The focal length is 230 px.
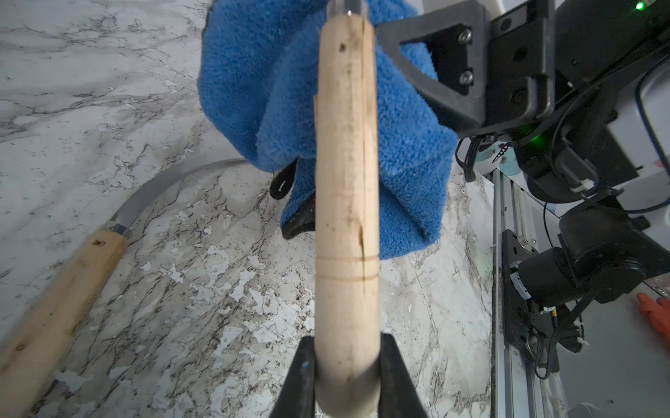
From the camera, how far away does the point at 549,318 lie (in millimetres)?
312

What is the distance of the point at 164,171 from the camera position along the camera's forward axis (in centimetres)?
22.5

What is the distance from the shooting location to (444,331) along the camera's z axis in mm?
254

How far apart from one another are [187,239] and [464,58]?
23.1 cm

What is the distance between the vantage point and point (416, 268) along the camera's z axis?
0.940ft

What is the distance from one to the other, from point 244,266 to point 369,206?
174 mm

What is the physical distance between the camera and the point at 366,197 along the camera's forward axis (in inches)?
2.64

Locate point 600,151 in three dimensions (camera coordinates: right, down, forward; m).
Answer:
(0.198, -0.044, 0.178)

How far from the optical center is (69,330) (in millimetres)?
135

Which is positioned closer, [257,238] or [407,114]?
[407,114]

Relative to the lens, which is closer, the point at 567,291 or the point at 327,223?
the point at 327,223

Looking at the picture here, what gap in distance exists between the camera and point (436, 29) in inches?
4.35

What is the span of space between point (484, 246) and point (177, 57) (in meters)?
0.52

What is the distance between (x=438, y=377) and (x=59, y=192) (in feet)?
1.17

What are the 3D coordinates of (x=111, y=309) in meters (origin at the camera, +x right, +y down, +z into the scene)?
(-0.154, 0.061, 0.159)

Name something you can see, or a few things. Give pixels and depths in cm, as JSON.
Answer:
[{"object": "held sickle", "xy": [346, 181], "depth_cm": 6.6}, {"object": "loose sickle", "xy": [58, 300], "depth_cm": 13.7}]

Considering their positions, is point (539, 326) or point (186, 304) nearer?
point (186, 304)

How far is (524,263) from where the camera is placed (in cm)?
32.9
